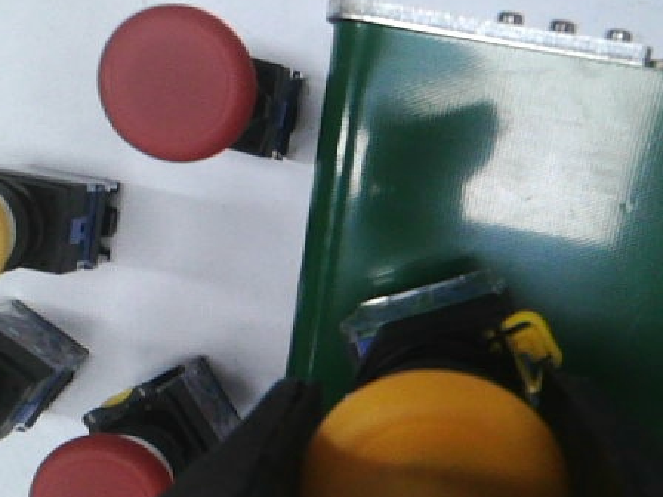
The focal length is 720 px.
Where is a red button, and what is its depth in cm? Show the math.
Location: (175, 73)
Opposite edges: (99, 82), (255, 82)
Apparent span = 255 - 99 = 156 px
Physical span ≈ 3.7 cm
Depth = focal length × physical span / apparent span = 720 × 3.7 / 156 = 17.1 cm
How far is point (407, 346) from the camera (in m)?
0.137
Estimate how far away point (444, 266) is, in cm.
18.7
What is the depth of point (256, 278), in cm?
25.8
